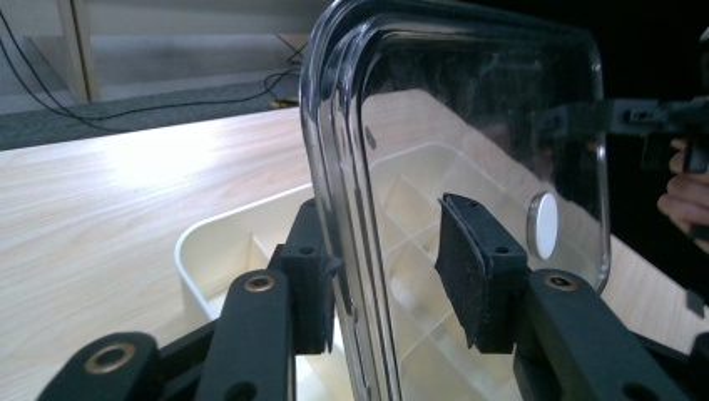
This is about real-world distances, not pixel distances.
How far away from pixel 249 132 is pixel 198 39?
5.793ft

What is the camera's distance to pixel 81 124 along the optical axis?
120.6 centimetres

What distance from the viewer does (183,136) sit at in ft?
1.237

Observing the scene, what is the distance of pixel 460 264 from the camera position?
0.282ft

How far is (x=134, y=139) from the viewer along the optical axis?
35.1 centimetres

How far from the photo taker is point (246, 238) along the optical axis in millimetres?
254

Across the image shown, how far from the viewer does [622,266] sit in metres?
0.474

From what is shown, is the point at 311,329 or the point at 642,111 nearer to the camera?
the point at 311,329

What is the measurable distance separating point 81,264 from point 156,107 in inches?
53.70

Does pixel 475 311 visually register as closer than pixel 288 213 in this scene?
Yes

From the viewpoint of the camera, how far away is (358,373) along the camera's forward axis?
95mm

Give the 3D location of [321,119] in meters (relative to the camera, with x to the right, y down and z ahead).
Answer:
(-0.007, -0.018, 0.080)

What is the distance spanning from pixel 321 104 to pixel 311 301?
1.69 inches

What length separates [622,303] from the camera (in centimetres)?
42.1

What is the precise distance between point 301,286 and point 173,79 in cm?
176.7

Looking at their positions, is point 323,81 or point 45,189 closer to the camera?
point 323,81

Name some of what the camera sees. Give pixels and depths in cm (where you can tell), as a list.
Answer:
- box (191, 251): 21.8 cm
- lid (469, 109)

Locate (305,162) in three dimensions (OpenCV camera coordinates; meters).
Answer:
(-0.056, -0.043, 0.413)
